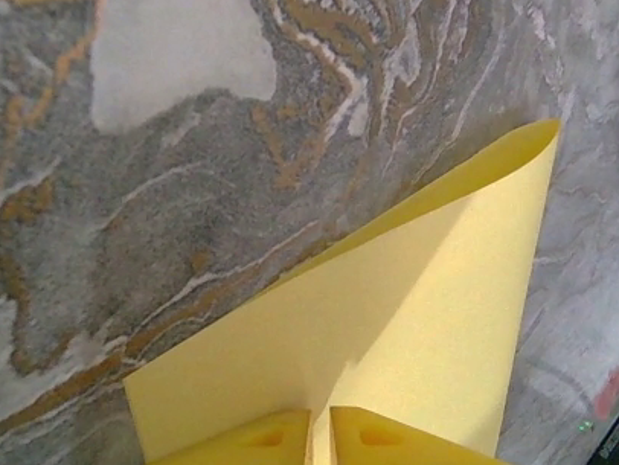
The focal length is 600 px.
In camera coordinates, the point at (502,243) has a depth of 12.7 cm.
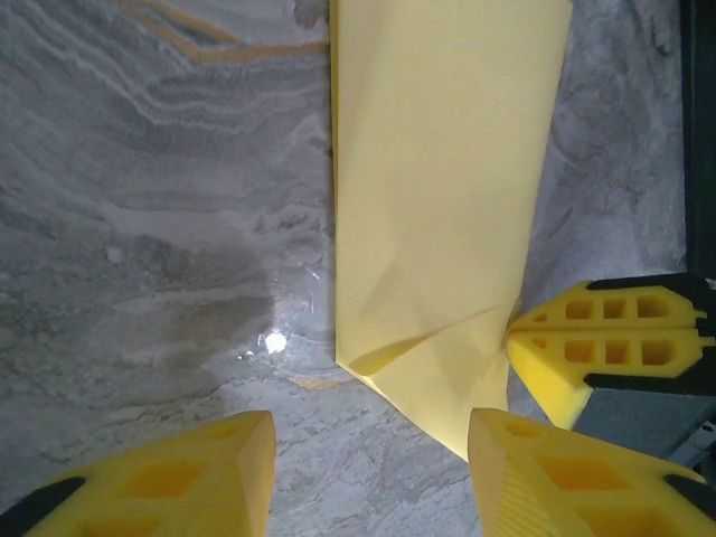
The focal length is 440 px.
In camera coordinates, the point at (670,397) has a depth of 13.2 cm.
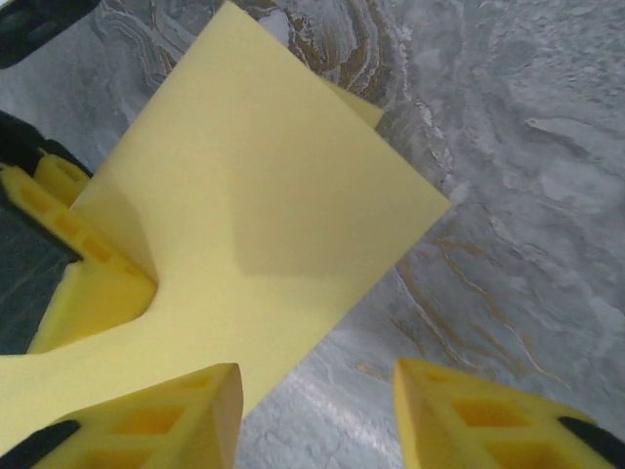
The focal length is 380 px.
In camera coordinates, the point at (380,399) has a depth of 14.3 cm.
